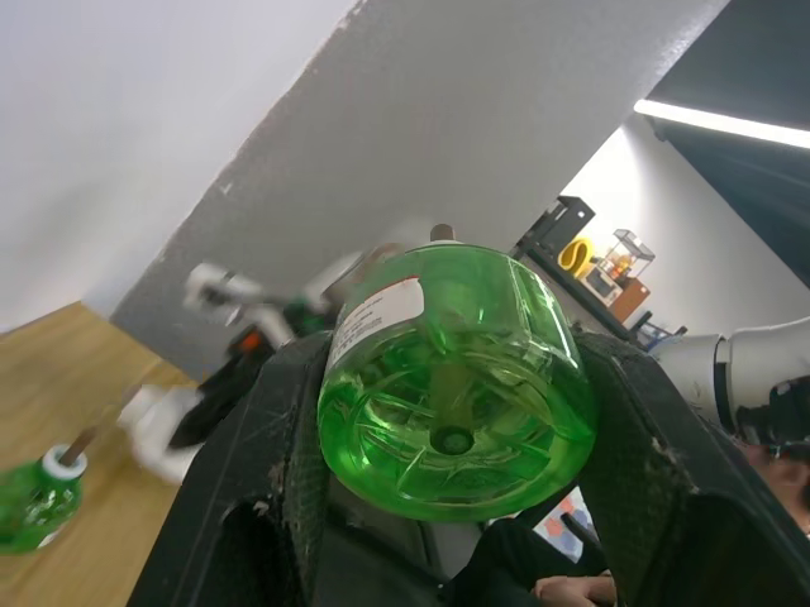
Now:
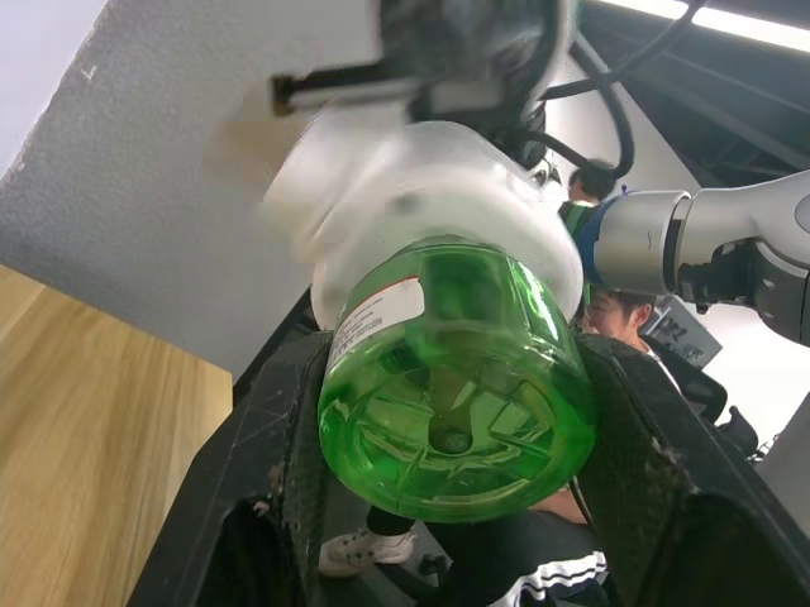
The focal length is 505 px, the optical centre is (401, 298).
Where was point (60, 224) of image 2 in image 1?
[182, 307]
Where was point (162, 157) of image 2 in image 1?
[273, 257]
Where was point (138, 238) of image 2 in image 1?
[242, 324]
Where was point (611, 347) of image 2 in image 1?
on the gripper
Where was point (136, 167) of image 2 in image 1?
[250, 264]
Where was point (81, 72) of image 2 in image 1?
[220, 188]
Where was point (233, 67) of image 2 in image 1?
[341, 186]
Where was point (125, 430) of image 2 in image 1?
hidden
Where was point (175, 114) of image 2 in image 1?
[288, 222]
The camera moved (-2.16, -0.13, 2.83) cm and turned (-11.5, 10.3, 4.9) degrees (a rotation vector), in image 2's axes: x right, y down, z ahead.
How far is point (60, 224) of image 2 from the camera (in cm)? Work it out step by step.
Same point in image 1: (182, 307)
Lens distortion: small
Corrected for the turn = (182, 307) rotated by (11.5, -10.3, -4.9) degrees = (57, 225)
Disparity in x = 57 - 60 = -3 px, too small to triangulate
Depth by eye ≈ 58.3 cm
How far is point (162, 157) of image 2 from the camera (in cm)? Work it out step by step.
Same point in image 1: (273, 257)
Lens distortion: small
Corrected for the turn = (273, 257) rotated by (11.5, -10.3, -4.9) degrees = (155, 162)
Disparity in x = 155 - 162 = -7 px, too small to triangulate
Depth by eye ≈ 59.9 cm
